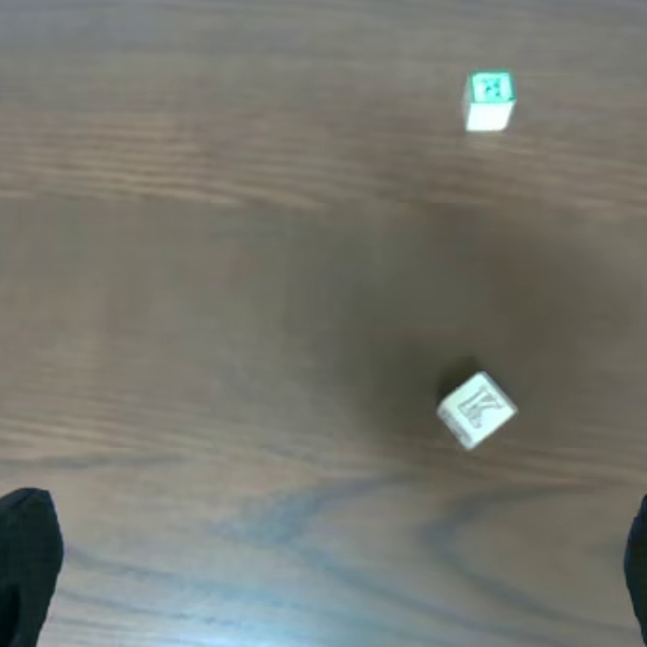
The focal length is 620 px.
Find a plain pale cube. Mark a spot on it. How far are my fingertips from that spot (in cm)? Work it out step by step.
Where the fingertips would meet: pixel (329, 524), depth ~ 9.5 cm
Plain pale cube: pixel (475, 408), depth ~ 35.7 cm
Forward = object depth - fingertip depth = 35.7 - 9.5 = 26.2 cm
Right of the fingertips ~ 8.1 cm
Down from the fingertips ~ 2.6 cm
Straight-line distance = sqrt(forward**2 + right**2 + down**2) = sqrt(26.2**2 + 8.1**2 + 2.6**2) = 27.5 cm
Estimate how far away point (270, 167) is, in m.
0.462
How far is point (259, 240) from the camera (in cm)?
43.8
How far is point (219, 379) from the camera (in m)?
0.399
